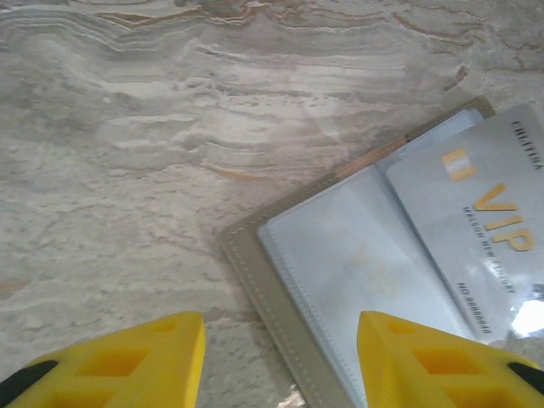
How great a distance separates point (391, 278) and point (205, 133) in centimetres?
10.3

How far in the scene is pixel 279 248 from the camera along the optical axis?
0.455 ft

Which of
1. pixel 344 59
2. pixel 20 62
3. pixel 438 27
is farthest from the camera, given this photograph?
pixel 438 27

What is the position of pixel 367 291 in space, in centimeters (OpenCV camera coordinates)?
(4.0, 3.7, 14.4)

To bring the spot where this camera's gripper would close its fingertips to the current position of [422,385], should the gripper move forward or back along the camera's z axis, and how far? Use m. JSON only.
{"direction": "back", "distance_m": 0.037}

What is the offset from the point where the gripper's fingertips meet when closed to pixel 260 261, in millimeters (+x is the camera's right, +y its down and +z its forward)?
(-8, -12, 43)

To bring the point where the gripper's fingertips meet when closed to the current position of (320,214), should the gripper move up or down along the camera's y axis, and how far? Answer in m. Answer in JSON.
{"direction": "up", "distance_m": 0.031}

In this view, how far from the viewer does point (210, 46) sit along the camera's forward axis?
150 millimetres

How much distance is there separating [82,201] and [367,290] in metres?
0.120

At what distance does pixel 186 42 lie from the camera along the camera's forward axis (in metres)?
0.147

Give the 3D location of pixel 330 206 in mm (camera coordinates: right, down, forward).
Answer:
(24, 1, 148)

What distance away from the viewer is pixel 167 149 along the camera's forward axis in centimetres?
13.5

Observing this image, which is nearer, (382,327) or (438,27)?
(382,327)

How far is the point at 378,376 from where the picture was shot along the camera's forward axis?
7.6 centimetres

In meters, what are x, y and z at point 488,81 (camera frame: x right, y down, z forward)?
(0.122, -0.071, 0.190)

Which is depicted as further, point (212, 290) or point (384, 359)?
point (212, 290)

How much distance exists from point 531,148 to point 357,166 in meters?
0.066

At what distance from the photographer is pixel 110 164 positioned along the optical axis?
0.422 feet

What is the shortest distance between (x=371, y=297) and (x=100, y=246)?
11.1 cm

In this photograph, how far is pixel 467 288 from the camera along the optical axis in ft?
0.469

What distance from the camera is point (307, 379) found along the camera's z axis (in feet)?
0.430

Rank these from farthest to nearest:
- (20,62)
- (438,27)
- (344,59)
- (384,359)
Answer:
(438,27), (344,59), (20,62), (384,359)

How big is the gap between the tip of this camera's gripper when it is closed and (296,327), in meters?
0.044

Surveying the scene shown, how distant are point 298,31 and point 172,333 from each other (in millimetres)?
148

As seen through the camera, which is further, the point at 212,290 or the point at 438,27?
the point at 438,27

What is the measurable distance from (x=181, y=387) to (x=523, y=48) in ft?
0.838

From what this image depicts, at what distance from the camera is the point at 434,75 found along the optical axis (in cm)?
18.0
